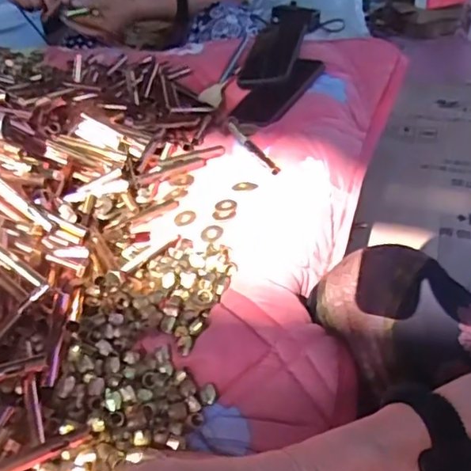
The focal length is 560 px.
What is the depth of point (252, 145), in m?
0.67
